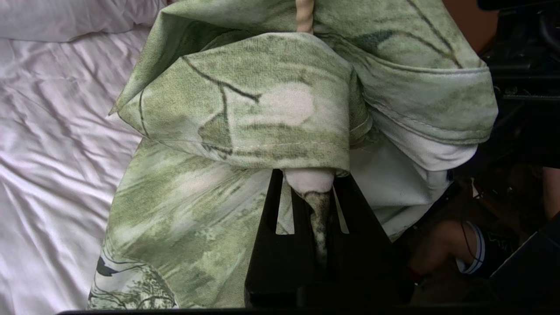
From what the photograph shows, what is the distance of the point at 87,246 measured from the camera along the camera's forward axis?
1.354 ft

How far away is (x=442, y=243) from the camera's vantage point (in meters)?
1.272

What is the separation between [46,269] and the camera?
36.8cm

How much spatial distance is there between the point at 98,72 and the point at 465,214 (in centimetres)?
149.4

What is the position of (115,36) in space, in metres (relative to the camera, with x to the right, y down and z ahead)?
(-0.532, -0.402, 0.904)

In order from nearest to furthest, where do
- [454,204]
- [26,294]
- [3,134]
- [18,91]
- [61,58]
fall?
[26,294] < [3,134] < [18,91] < [61,58] < [454,204]

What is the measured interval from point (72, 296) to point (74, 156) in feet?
0.876

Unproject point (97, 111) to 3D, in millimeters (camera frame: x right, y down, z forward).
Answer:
(-410, -109, 628)

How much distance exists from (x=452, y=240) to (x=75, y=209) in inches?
54.64

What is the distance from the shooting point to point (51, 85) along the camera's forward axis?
0.622m

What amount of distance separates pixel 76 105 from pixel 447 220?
1.447 metres

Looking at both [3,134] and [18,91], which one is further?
[18,91]

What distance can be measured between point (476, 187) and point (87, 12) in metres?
1.356

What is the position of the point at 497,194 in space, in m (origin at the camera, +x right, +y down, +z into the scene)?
(0.815, 0.131, 1.038)

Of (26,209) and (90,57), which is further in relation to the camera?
(90,57)

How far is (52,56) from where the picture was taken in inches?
27.25

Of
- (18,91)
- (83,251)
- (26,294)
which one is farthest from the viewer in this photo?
(18,91)

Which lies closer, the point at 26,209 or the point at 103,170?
the point at 26,209

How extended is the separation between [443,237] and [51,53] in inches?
61.43

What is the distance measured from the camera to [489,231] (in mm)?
1210

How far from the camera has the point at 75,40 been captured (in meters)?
0.785

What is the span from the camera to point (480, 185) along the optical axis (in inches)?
40.22

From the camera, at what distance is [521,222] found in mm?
958
